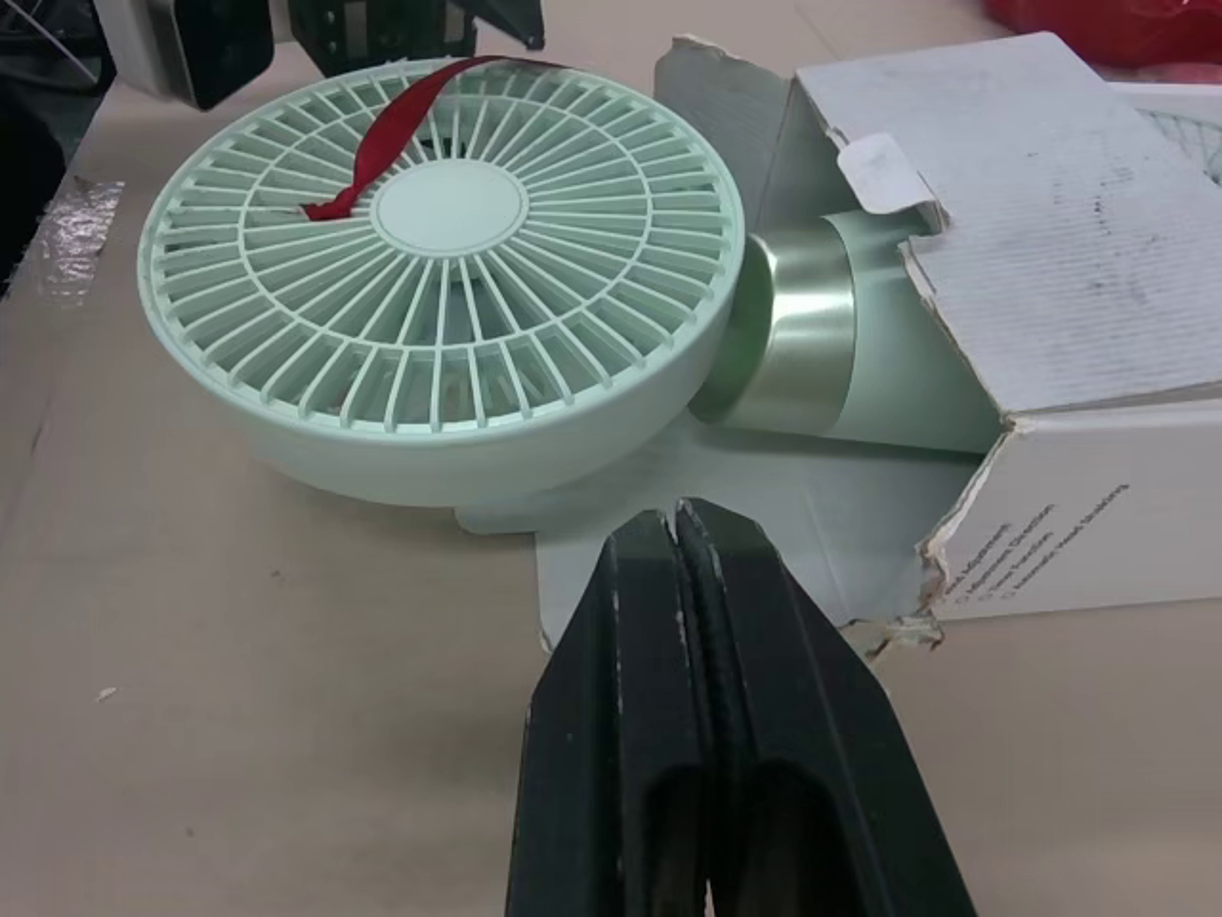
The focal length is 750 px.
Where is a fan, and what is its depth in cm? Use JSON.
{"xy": [449, 308], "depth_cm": 16.3}
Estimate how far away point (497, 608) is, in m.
0.190
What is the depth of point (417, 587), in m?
0.192
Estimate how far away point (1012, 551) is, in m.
0.176
